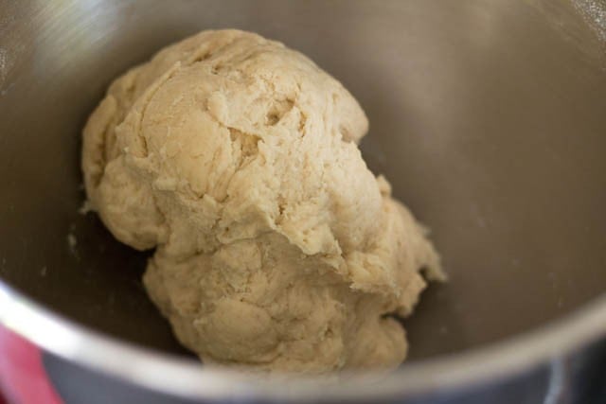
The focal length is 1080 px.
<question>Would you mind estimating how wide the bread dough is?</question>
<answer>Probably around 11.5 centimeters.</answer>
